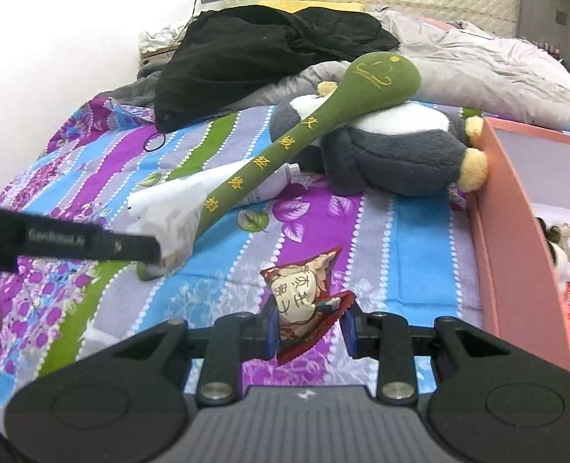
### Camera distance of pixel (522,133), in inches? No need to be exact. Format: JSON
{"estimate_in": 12}

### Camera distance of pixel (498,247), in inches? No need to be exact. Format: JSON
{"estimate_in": 9}

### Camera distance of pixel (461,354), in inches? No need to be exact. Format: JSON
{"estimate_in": 3}

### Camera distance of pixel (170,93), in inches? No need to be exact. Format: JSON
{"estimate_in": 23}

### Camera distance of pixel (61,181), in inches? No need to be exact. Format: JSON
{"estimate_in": 22}

